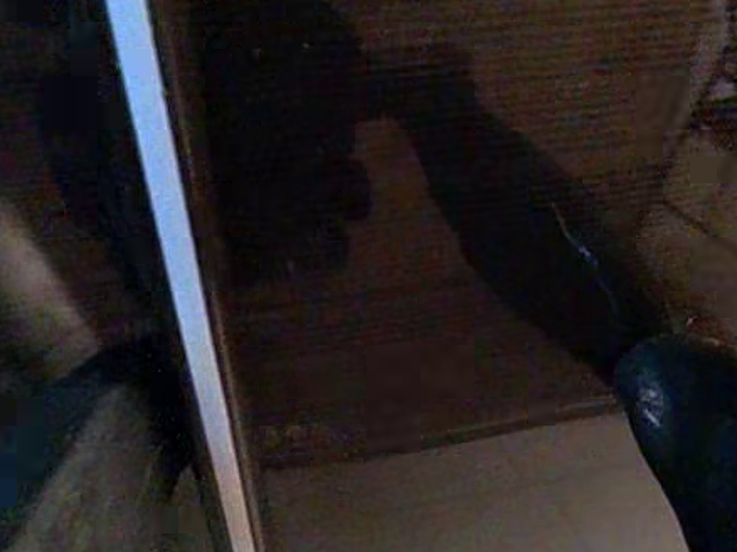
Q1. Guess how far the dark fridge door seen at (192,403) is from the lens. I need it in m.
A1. Around 0.074 metres.

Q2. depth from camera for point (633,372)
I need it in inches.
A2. The camera is 3.9 inches from point (633,372).

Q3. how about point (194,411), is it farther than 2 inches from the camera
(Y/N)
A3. Y.

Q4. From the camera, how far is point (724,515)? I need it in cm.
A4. About 7.5 centimetres from the camera.

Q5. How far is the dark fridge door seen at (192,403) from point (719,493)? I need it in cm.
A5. roughly 6.0 centimetres

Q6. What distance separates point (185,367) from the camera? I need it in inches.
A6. Somewhere near 2.8 inches.

